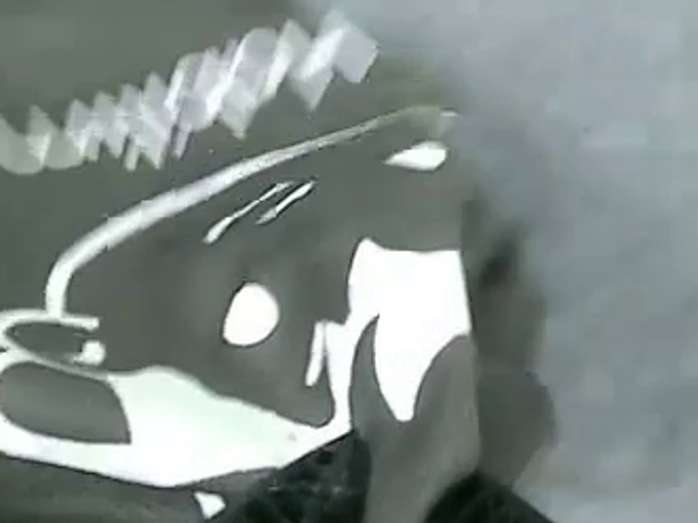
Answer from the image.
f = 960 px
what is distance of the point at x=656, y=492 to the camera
The camera is 26.7 cm from the point at x=656, y=492.
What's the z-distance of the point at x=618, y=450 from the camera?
26.5 cm from the camera.
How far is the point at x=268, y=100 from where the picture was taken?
Estimated at 22.4 cm.
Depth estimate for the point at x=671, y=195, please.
25.8 cm.
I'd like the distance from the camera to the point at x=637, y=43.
I'd say 25.5 cm.
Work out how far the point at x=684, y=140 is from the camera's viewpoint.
It's about 25.7 cm away.
